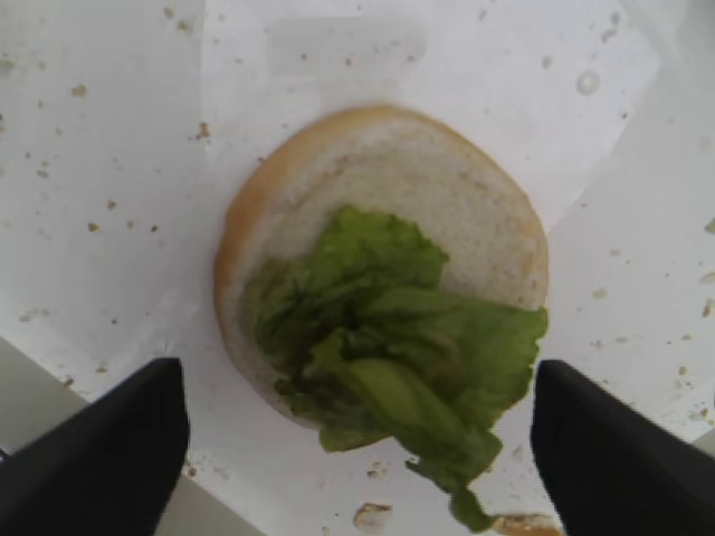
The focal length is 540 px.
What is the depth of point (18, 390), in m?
0.161
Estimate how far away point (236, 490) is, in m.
0.186
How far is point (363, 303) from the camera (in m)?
0.132
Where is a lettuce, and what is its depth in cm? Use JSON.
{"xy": [381, 354], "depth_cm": 12.5}
